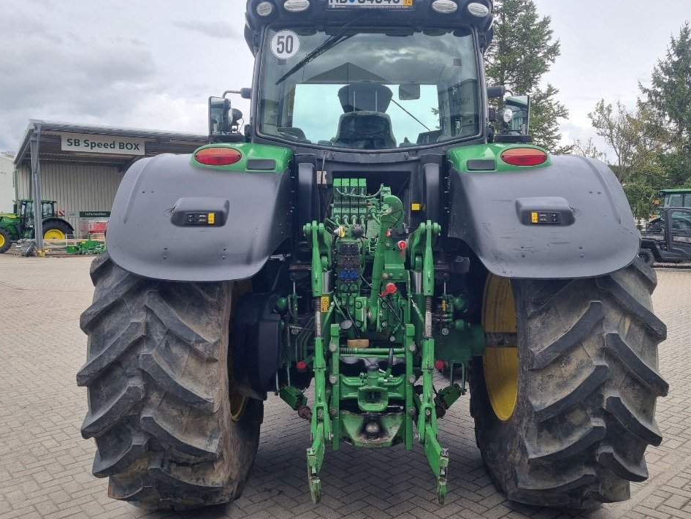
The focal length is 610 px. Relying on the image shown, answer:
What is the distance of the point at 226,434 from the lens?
303 centimetres

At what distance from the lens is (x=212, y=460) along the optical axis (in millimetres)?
2860

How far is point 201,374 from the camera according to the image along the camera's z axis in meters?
2.85

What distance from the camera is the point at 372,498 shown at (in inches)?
138

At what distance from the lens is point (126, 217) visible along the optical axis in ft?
9.79

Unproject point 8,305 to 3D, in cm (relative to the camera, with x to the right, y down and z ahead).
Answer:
(-634, 87, 1170)

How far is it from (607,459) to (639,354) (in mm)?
500

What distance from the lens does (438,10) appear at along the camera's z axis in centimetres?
382

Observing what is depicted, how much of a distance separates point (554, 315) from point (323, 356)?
115cm

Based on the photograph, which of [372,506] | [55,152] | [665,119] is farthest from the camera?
[665,119]

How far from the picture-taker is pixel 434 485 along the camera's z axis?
12.1 feet

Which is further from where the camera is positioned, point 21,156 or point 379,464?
point 21,156

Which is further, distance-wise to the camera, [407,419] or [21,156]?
[21,156]

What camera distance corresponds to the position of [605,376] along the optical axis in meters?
2.66

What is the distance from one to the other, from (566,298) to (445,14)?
204cm

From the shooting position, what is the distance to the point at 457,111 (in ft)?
13.1

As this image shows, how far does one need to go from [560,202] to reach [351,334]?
4.28 ft

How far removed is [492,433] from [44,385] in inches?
186

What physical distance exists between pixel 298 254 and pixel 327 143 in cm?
77

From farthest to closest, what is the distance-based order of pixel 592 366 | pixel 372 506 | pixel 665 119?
pixel 665 119 > pixel 372 506 > pixel 592 366

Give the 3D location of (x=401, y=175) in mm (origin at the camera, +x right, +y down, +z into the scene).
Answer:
(352, -526, 3861)

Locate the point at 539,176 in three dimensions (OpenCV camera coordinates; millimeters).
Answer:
(984, -421, 3094)
